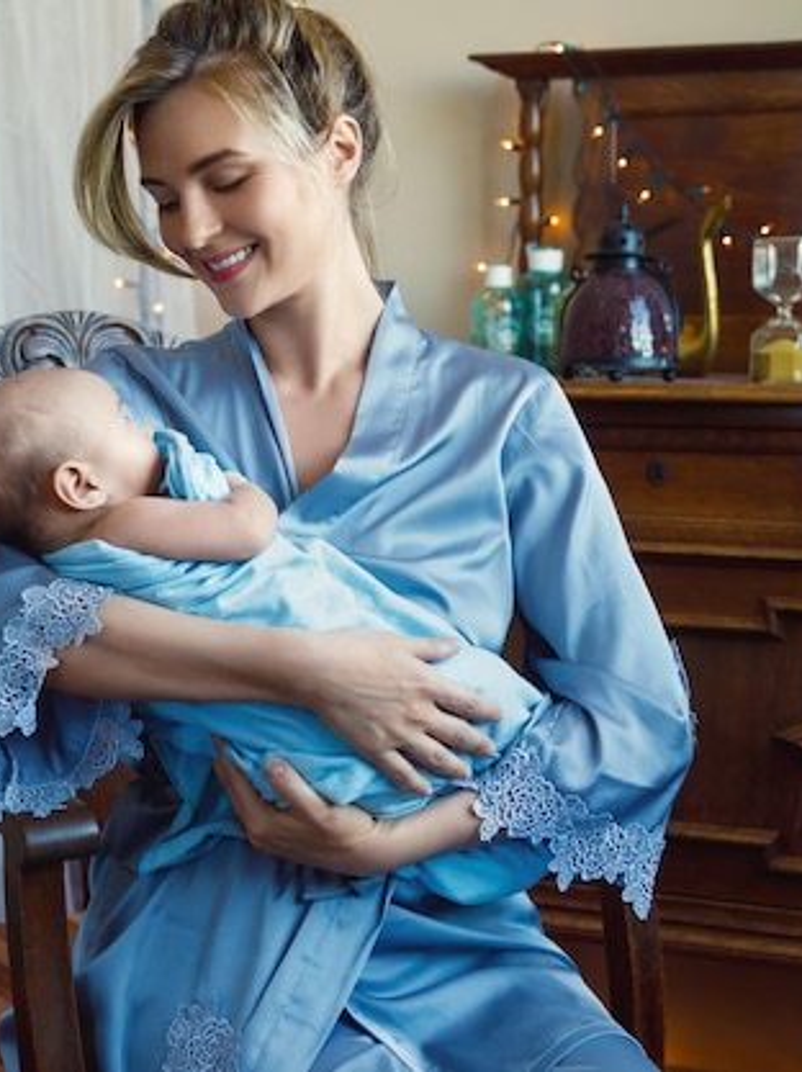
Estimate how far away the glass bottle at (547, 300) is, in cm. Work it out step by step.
Opposite edges: (550, 247), (532, 362)
True size ~ 17.1 cm
Apparent size = sqrt((550 - 532)**2 + (362 - 247)**2) = 116 px
Focal length ~ 1700 px
Depth = focal length * true size / apparent size = 1700 * 17.1 / 116 = 250.6 cm
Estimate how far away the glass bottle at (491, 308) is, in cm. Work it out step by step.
Opposite edges: (497, 262), (494, 351)
True size ~ 13.0 cm
Apparent size = sqrt((497 - 494)**2 + (351 - 262)**2) = 89 px
Depth = focal length * true size / apparent size = 1700 * 13.0 / 89 = 248.3 cm
